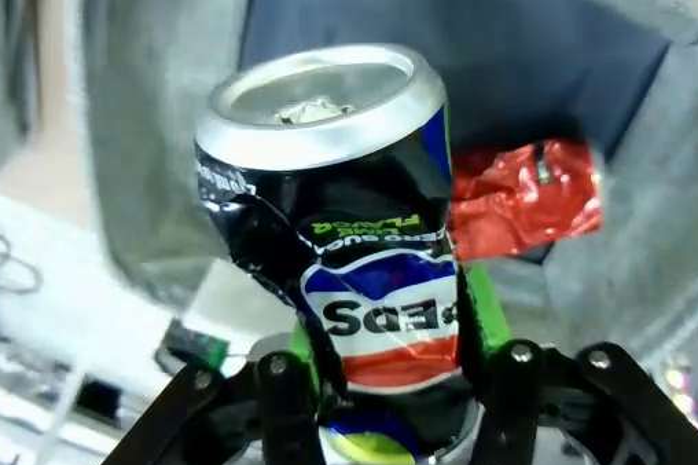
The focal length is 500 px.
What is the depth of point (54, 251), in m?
0.56
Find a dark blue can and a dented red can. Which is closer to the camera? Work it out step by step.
Dark blue can: pixel (344, 244), depth ≈ 9.8 cm
Dented red can: pixel (522, 198), depth ≈ 22.8 cm
Depths: 9.8 < 22.8
Answer: dark blue can
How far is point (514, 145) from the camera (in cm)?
26.1
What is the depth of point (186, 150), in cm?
26.7
